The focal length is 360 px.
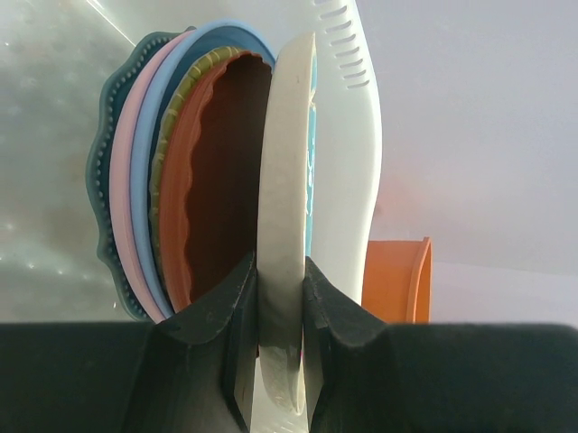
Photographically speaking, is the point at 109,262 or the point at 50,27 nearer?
the point at 109,262

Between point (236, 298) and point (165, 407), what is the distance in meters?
0.06

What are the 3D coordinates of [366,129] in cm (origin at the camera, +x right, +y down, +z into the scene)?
(7.5, -8.1, 31.7)

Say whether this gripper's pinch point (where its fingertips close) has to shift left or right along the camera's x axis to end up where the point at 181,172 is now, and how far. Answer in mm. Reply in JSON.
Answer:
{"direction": "left", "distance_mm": 37}

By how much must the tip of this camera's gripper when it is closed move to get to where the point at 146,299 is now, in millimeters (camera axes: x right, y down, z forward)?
(-59, 18, 8)

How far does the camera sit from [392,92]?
39.8 cm

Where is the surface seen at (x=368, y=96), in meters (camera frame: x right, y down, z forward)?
(0.072, -0.104, 0.296)

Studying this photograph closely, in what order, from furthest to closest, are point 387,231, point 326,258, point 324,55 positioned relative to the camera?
1. point 387,231
2. point 326,258
3. point 324,55

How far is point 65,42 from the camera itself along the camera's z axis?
0.703 ft

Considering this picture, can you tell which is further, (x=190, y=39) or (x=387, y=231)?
(x=387, y=231)

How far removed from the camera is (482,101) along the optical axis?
14.96 inches

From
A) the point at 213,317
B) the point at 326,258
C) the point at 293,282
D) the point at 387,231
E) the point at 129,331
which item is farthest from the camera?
the point at 387,231

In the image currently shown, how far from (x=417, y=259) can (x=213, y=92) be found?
48.1cm

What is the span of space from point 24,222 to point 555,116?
0.48 meters

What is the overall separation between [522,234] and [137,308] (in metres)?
0.73

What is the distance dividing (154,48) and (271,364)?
0.16 m

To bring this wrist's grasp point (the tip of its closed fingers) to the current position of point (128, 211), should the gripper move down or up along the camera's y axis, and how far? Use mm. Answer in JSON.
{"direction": "up", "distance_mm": 21}

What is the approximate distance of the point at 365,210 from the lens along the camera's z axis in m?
0.33

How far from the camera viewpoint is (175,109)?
0.465 feet

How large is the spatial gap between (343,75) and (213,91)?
16.5 centimetres

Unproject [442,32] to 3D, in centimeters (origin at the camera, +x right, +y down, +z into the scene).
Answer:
(14.5, -17.0, 31.7)

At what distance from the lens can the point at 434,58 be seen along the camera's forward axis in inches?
13.57

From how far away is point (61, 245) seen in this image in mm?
218

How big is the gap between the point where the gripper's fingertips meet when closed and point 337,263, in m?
0.18

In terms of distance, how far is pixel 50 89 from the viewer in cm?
20.8

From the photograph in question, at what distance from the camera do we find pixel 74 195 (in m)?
0.22
